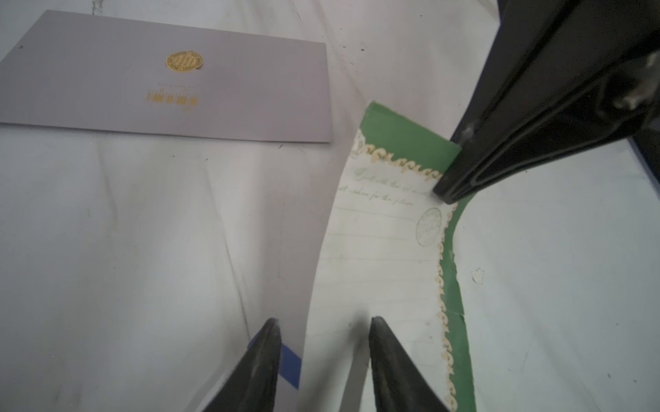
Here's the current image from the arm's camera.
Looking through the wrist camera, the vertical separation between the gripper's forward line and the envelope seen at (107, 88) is 8.1 centimetres up.
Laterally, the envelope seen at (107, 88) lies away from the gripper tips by 14.9 centimetres to the left.
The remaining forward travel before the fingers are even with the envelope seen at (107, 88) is 10.9 centimetres.
